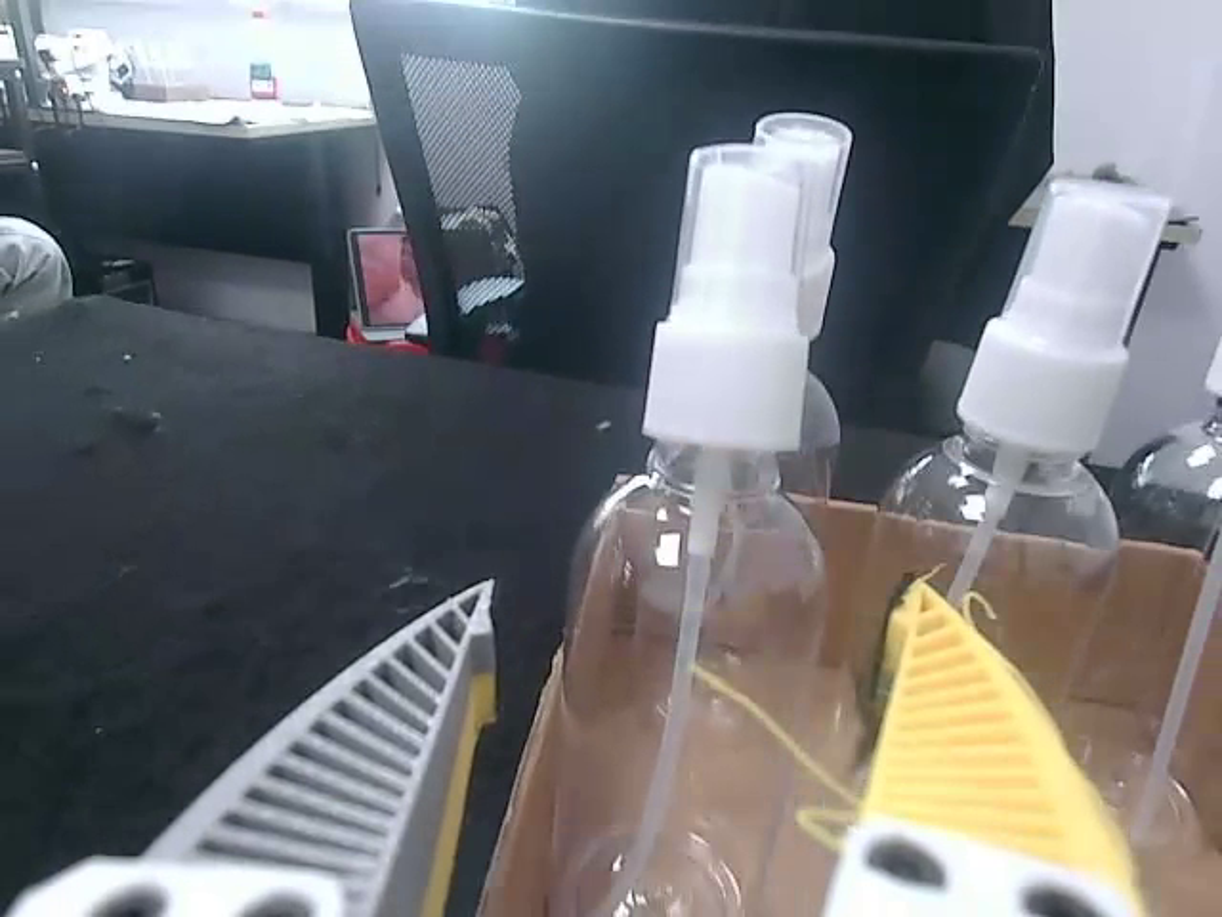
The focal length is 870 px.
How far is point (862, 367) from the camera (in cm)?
67.4
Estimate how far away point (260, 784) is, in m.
0.09
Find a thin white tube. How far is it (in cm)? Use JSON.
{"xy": [711, 463], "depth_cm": 13.3}
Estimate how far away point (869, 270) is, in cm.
62.6
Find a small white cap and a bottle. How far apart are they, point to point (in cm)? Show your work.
Small white cap: pixel (1051, 362), depth: about 14.1 cm
Bottle: pixel (697, 564), depth: about 13.6 cm
Offset across the image: about 6.6 cm
Depth offset = 14.1 - 13.6 = 0.5 cm
Straight-line distance = sqrt(offset across the image^2 + depth offset^2) = sqrt(6.6^2 + 0.5^2) = 6.6 cm
